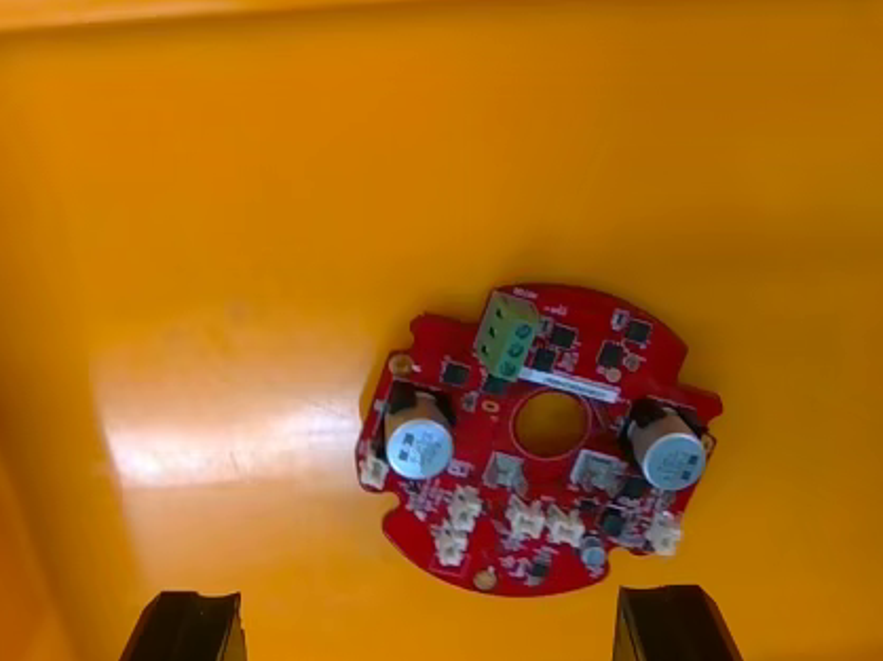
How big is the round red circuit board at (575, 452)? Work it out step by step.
Real size ~ 8.3 cm
Endpoints: (371, 392), (693, 488)
Size in the image = sqrt((693 - 371)**2 + (488 - 392)**2) = 336 px
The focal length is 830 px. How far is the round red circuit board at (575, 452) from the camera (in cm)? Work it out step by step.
Depth = focal length * real size / size in the image = 830 * 8.3 / 336 = 20.5 cm
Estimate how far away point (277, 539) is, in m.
0.24
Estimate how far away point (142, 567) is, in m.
0.24
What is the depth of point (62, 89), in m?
0.18
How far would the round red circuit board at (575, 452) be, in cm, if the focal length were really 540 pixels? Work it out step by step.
Depth = focal length * real size / size in the image = 540 * 8.3 / 336 = 13.3 cm
